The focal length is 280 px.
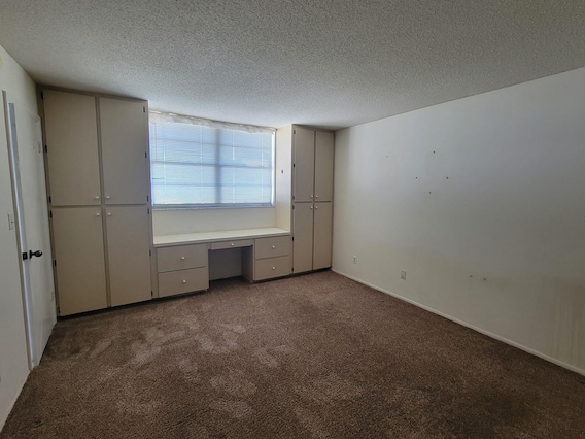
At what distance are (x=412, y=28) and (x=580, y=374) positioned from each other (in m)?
2.84

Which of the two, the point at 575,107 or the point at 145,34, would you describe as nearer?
the point at 145,34

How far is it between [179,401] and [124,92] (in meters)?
2.86

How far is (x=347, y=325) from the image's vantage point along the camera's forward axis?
2871mm

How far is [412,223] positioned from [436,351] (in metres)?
1.50

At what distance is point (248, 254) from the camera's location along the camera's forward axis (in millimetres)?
4133

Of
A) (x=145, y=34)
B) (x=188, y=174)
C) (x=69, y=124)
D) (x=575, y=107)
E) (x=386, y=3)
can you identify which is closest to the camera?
(x=386, y=3)

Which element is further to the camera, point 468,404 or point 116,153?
point 116,153

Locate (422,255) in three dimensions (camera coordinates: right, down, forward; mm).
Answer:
(1561, 424, 3287)

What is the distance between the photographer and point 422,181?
3.25m

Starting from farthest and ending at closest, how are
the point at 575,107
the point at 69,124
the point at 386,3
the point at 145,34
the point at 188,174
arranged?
1. the point at 188,174
2. the point at 69,124
3. the point at 575,107
4. the point at 145,34
5. the point at 386,3

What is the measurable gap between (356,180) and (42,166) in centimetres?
368

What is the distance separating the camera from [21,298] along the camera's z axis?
196 centimetres

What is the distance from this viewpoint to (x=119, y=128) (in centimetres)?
299

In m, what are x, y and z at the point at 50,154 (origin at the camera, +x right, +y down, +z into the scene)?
(-2.35, -0.64, 2.71)

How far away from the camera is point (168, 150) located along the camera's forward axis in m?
3.74

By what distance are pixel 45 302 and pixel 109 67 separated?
2.12m

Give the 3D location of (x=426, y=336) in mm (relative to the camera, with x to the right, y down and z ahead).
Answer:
(1308, 1134, 2673)

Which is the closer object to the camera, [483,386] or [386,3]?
[386,3]

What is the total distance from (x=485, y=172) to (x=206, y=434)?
3101 millimetres

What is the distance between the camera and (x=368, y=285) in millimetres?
4018

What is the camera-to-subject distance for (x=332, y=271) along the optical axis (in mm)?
4701

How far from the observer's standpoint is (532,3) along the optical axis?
1399 mm
